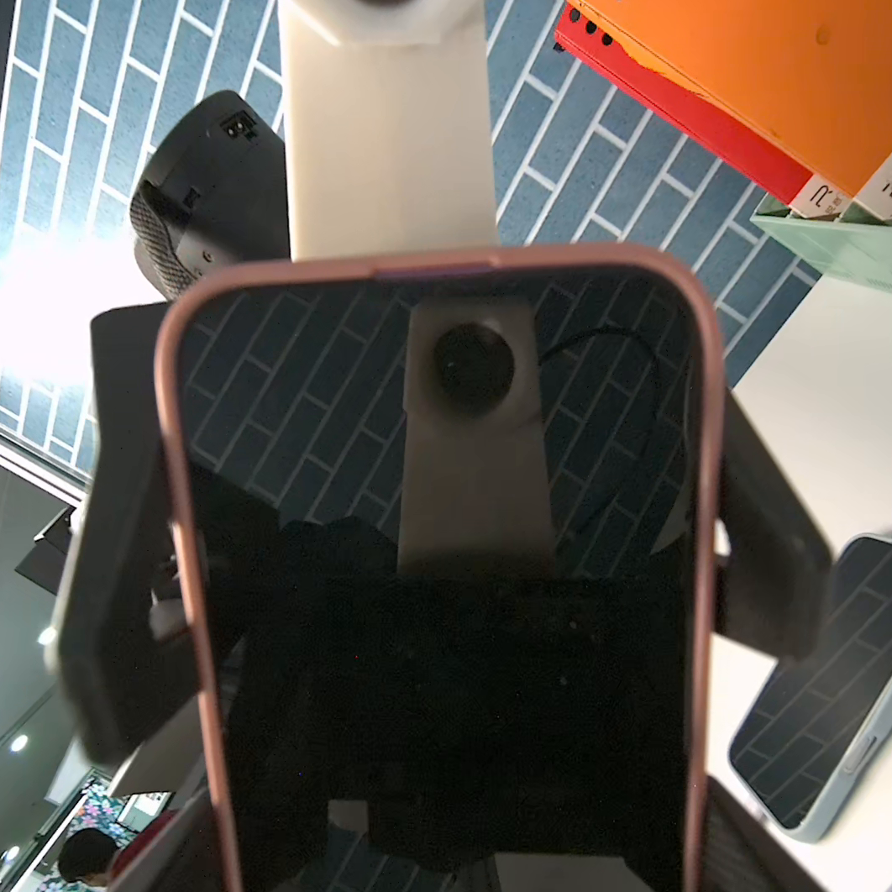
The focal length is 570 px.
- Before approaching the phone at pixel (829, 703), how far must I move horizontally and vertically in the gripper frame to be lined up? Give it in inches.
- 7.7 inches to the right, 5.3 inches down.
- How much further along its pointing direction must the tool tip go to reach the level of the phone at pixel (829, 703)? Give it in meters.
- About 0.149 meters.
